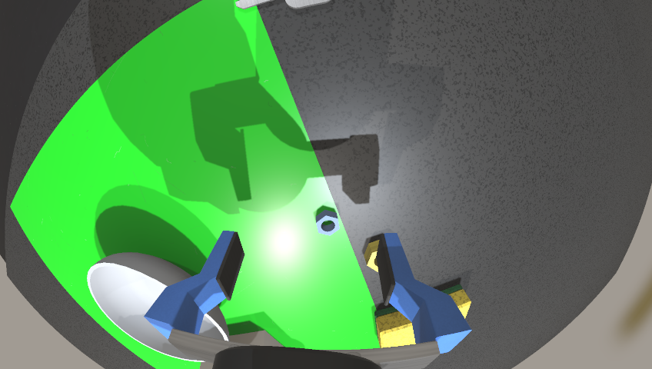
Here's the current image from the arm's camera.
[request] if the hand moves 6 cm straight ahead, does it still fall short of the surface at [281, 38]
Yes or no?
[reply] No.
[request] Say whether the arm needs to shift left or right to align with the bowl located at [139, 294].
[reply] Left.
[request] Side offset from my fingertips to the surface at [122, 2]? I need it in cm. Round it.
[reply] Left: 11 cm.
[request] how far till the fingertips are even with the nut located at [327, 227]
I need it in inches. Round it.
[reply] 1 in.
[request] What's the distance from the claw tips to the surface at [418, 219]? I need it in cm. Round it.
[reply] 8 cm.
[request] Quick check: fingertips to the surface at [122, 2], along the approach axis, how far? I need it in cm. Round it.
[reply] 4 cm.
